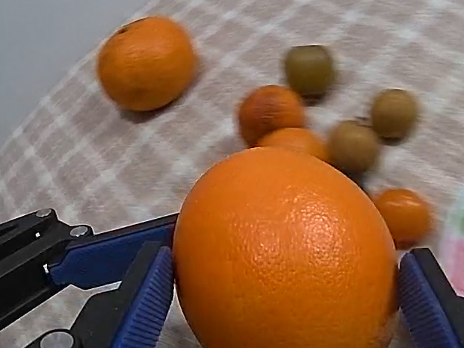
toward the green fruit at (309, 68), the camera-relative depth direction for the rounder orange at (285, 253): farther
The answer for where the rounder orange at (285, 253) is vertically in the image relative to the green fruit at (309, 68) is down.
To sit at the horizontal centre of the frame, the green fruit at (309, 68) should move left.
